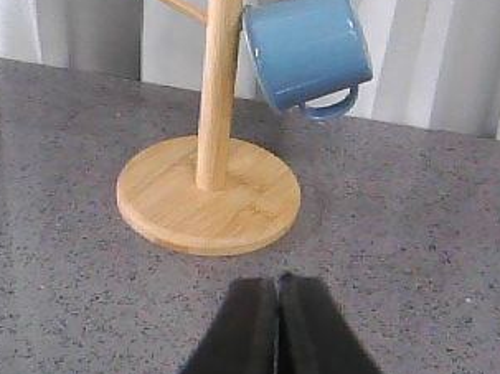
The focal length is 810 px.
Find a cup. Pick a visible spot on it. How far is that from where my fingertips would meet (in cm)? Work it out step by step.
Where the fingertips would meet: pixel (294, 363), depth ~ 11.7 cm
Cup: pixel (306, 40), depth ~ 49.1 cm
Ahead = object depth - fingertip depth = 49.1 - 11.7 = 37.4 cm
Right of the fingertips ~ 1.7 cm
Down from the fingertips ~ -9.3 cm
Distance = sqrt(ahead**2 + right**2 + down**2) = sqrt(37.4**2 + 1.7**2 + (-9.3)**2) = 38.6 cm
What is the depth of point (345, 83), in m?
0.51
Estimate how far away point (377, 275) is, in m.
0.54
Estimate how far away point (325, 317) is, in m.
0.10
